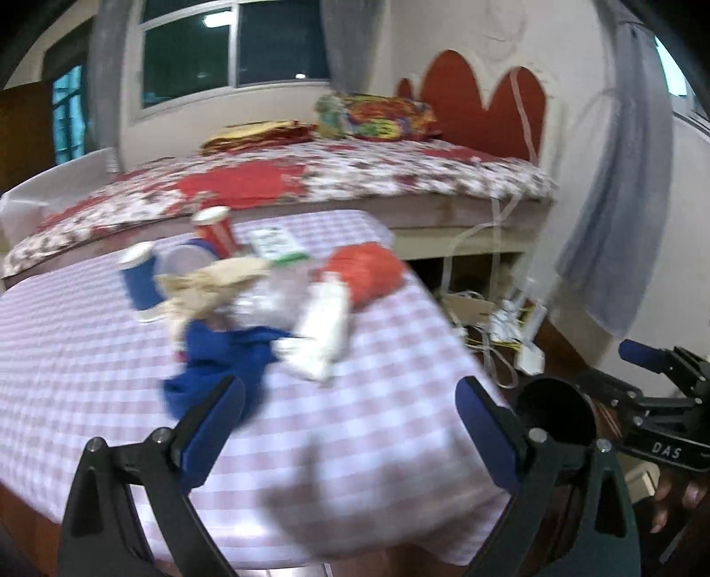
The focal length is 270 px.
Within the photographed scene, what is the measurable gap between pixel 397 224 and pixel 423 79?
4.241ft

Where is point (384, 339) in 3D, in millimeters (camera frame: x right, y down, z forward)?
(35, 35, 255)

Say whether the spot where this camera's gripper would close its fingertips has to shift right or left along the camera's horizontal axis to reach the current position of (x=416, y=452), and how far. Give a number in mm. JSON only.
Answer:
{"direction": "right", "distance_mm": 49}

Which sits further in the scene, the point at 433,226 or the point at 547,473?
the point at 433,226

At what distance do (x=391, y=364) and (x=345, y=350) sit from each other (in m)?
0.044

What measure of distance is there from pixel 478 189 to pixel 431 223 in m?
0.164

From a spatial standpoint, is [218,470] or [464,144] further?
[464,144]

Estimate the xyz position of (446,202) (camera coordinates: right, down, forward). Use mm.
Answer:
(252, -254, 623)

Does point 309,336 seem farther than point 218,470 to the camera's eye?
Yes

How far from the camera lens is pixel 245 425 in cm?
18.5

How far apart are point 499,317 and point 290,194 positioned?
81.1cm

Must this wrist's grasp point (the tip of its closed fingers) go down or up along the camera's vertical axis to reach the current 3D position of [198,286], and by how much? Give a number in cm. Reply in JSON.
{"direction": "up", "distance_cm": 4.8}

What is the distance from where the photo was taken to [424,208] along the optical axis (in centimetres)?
62.1

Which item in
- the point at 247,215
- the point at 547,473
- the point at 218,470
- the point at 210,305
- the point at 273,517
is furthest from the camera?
the point at 247,215

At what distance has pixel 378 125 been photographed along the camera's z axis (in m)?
1.134

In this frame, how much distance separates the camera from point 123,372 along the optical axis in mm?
212

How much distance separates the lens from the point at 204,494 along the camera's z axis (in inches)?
5.32

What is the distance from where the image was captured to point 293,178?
1.721 feet

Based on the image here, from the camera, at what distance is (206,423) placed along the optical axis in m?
0.073

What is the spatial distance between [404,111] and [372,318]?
1.346m

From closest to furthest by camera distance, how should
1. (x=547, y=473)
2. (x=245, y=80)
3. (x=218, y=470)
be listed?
(x=547, y=473) < (x=218, y=470) < (x=245, y=80)

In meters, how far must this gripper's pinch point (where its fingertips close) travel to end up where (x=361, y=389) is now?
0.091

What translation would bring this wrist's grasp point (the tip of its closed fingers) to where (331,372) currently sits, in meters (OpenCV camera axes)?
(-0.013, 0.025, 0.097)

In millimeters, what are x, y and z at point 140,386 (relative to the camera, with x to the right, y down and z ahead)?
(-204, 83, 202)

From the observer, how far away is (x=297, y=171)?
0.532 metres

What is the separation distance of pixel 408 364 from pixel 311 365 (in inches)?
3.34

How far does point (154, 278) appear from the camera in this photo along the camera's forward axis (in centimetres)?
26.2
